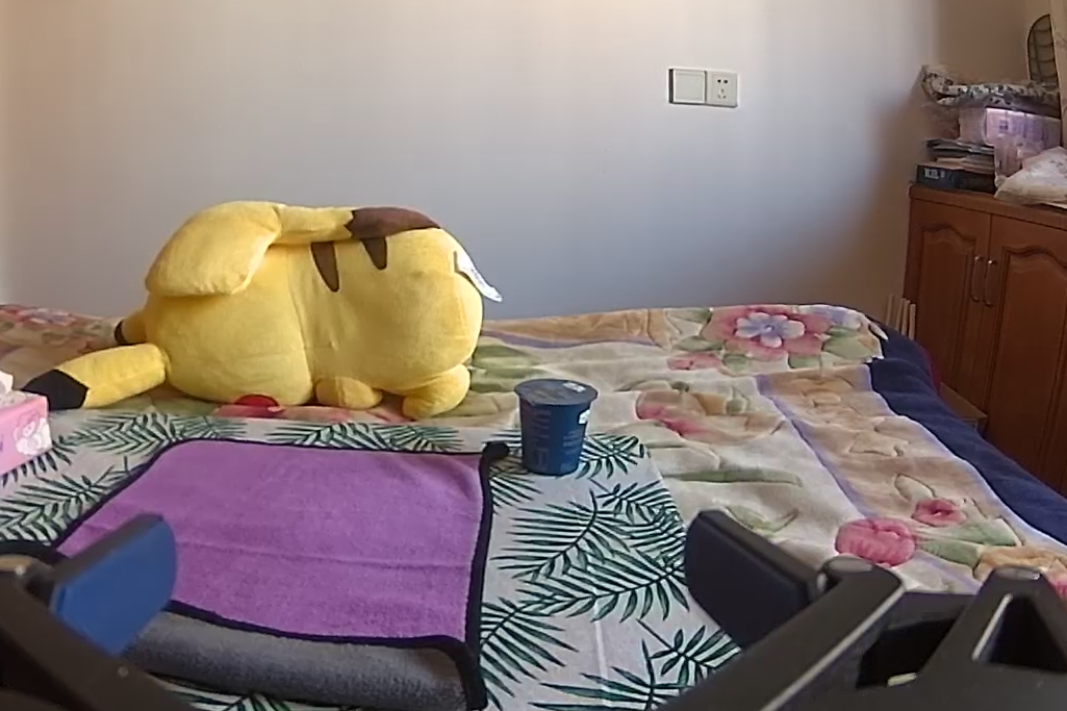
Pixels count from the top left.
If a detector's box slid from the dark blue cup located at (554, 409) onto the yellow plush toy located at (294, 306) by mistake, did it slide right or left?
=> left
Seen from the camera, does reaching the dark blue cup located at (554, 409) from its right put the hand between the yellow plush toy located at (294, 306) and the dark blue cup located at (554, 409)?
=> no
